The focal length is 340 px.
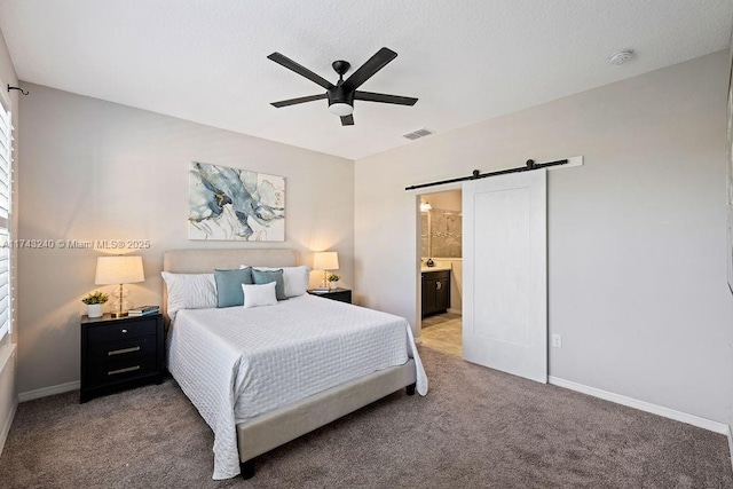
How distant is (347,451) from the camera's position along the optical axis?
212cm

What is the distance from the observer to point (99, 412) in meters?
2.58

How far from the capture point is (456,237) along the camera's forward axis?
670 cm

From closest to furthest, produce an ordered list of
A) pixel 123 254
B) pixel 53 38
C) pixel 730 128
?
pixel 730 128 → pixel 53 38 → pixel 123 254

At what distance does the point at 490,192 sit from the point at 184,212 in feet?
10.8

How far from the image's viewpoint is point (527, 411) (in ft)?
8.68

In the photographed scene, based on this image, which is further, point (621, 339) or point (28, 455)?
point (621, 339)

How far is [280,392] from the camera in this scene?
2.07m

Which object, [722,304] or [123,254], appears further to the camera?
[123,254]

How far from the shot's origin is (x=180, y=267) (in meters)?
3.51

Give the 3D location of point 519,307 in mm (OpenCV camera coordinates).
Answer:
(1530, 630, 3373)

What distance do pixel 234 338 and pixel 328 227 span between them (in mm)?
2830

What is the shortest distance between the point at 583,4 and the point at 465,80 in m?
0.97

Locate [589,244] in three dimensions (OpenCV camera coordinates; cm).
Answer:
(195, 0, 295)

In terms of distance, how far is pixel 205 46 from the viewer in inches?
91.6

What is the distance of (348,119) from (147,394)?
2874 mm

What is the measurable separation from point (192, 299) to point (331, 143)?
254 centimetres

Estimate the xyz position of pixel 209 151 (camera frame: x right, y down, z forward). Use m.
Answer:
(-1.79, -1.06, 3.84)

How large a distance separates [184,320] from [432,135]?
3.35 meters

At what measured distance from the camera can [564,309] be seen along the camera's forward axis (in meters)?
3.10

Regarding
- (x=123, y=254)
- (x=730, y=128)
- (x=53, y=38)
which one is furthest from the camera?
(x=123, y=254)

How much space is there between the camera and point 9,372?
243 cm
